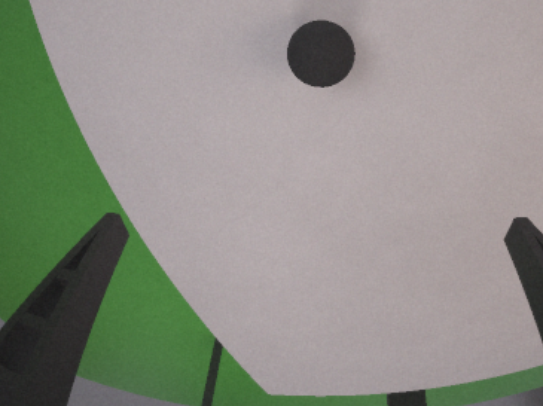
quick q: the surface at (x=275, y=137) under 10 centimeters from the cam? no
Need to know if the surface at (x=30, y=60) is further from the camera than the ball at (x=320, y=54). yes
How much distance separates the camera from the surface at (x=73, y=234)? about 160.6 centimeters
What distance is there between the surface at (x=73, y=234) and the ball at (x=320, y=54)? about 182.3 centimeters
